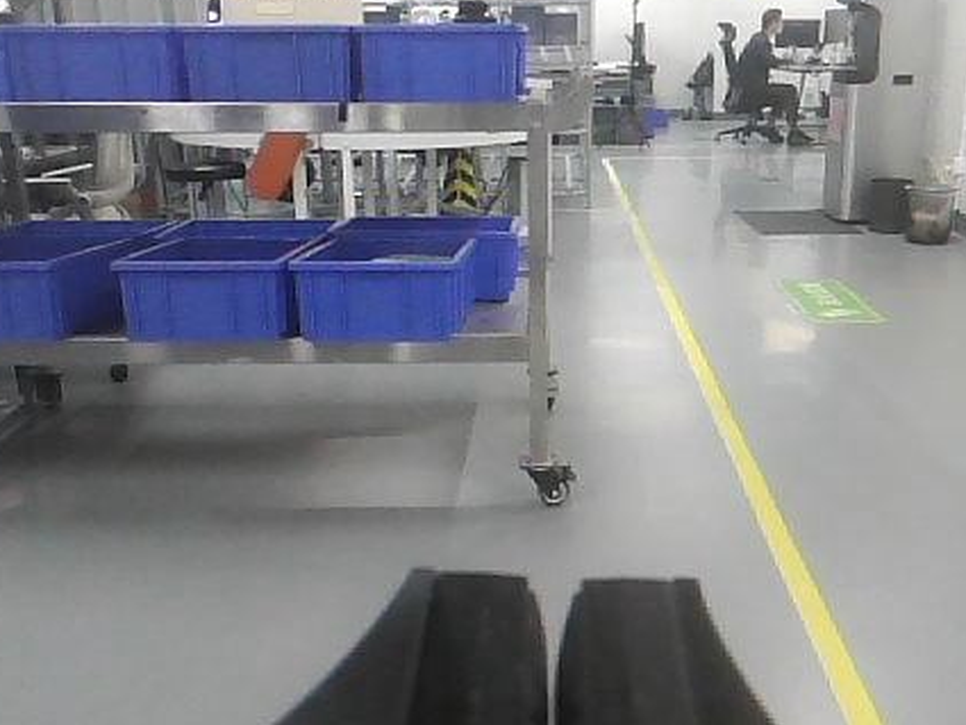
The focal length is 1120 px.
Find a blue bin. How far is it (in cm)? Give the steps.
Location: (232, 62)
Opposite edges: (185, 63), (348, 63)
Size in the image = 348 - 185 = 163 px
True size: about 32.8 cm
Depth = focal length * true size / size in the image = 1120 * 32.8 / 163 = 225.4 cm
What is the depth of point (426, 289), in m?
2.293
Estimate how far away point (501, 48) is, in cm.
227.5
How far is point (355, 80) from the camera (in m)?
2.292
